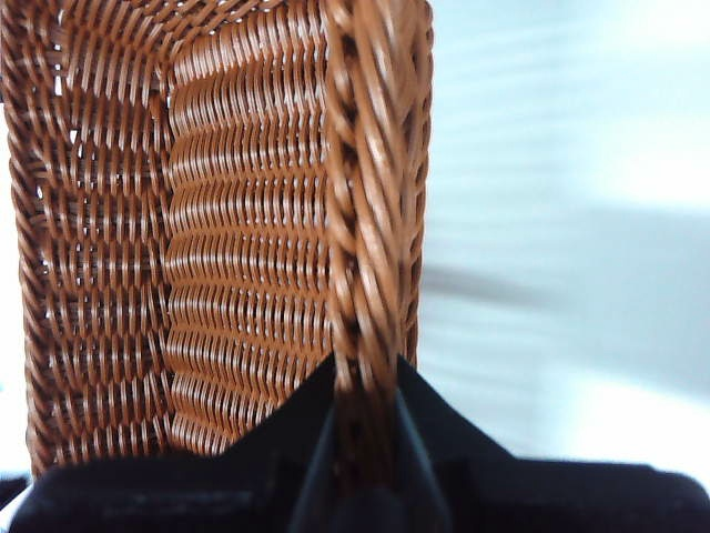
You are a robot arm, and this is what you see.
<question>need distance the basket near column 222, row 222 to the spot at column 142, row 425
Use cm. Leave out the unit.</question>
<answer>10.7</answer>
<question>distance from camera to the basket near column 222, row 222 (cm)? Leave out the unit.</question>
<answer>21.5</answer>
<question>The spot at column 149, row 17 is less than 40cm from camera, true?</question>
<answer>Yes.</answer>
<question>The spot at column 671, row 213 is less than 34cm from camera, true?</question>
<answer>Yes.</answer>
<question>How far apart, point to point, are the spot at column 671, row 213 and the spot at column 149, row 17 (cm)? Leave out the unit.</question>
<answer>23.2</answer>
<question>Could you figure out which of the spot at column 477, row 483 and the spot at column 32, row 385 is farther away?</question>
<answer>spot at column 32, row 385</answer>
